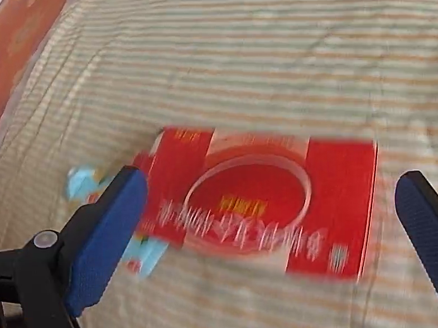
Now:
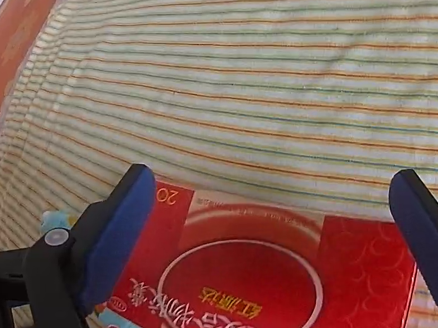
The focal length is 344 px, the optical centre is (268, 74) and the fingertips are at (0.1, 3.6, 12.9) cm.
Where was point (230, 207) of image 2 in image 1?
[240, 139]
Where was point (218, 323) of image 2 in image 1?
[232, 226]
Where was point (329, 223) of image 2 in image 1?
[312, 145]
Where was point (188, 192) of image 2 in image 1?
[207, 130]
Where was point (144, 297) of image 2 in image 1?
[171, 215]
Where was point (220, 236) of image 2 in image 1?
[233, 158]
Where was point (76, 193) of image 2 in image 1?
[101, 154]
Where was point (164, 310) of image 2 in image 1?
[188, 223]
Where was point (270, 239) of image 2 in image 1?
[270, 158]
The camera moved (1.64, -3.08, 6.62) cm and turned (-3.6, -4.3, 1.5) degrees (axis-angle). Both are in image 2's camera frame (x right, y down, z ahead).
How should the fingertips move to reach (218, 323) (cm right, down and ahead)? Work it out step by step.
Match in image 1: (232, 226)
Lens distortion: too large to triangulate
Depth ≈ 11.2 cm
Right of the camera ≈ -2.0 cm
Down from the camera ≈ 10.2 cm
Offset = (right, down, depth) - fingertips = (-2.0, 10.2, 11.2) - (0.1, 3.6, 12.9) = (-2.1, 6.6, -1.7) cm
Would closing now pinch that exact spot? no
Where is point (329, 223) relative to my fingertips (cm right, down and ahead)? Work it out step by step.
Match in image 1: (312, 145)
Lens distortion: too large to triangulate
Depth ≈ 11.9 cm
Right of the camera ≈ 2.3 cm
Down from the camera ≈ 5.6 cm
Offset = (right, down, depth) - fingertips = (2.3, 5.6, 11.9) - (0.1, 3.6, 12.9) = (2.2, 2.0, -1.0) cm
Would closing now pinch that exact spot? maybe
